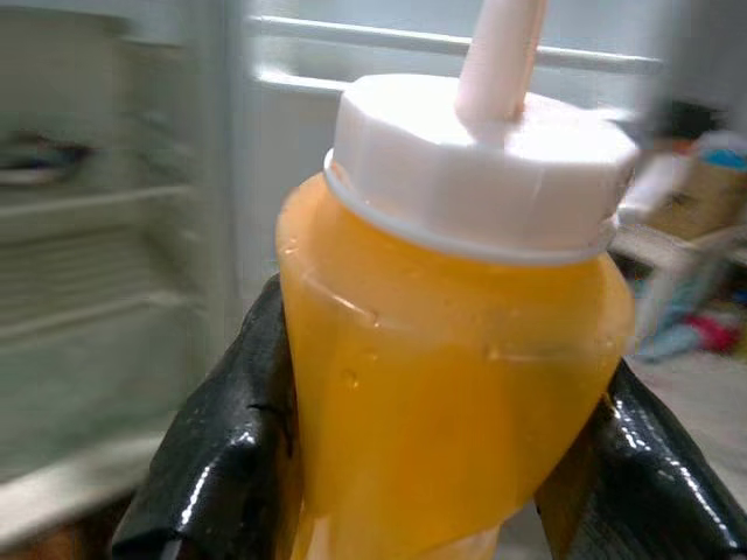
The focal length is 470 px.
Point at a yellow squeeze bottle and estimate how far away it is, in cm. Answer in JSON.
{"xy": [405, 259], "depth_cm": 5.9}
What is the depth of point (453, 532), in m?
0.069
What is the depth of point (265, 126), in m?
0.435
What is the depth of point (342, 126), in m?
0.061
